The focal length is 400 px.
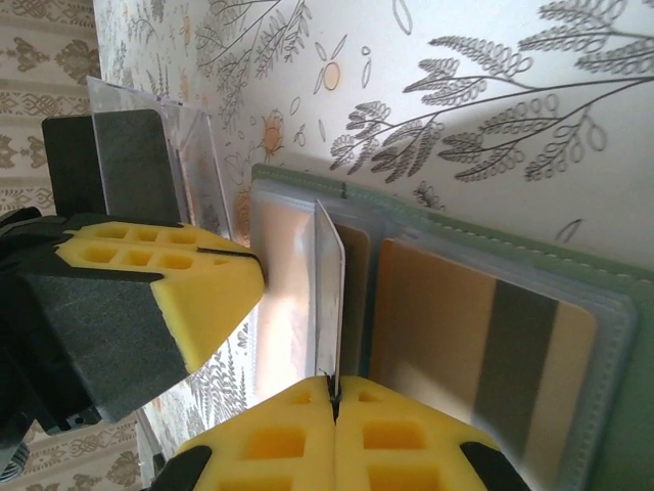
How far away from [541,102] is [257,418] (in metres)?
0.083

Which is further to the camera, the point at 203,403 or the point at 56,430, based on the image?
the point at 203,403

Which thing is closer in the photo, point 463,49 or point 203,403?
point 463,49

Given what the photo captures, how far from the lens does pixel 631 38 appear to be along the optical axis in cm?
6.8

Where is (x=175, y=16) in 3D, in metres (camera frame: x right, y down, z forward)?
(-0.106, -0.157, 0.272)

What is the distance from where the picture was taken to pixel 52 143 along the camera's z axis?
18.6 cm

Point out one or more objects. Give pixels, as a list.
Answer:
- credit card (328, 286)

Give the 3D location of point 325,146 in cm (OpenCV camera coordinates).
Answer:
(-0.2, -3.6, 14.5)

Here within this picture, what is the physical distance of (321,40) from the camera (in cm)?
14.0

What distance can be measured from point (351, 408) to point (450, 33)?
0.089 metres

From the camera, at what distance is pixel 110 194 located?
0.179 metres

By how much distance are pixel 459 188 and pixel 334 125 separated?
5.7cm

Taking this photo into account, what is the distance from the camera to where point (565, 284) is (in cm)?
7.6

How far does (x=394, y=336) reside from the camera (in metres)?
0.112

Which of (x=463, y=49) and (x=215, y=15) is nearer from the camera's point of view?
(x=463, y=49)

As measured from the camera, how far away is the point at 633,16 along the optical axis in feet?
0.222

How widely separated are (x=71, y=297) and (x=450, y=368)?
0.104 metres

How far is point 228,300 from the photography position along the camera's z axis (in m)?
0.136
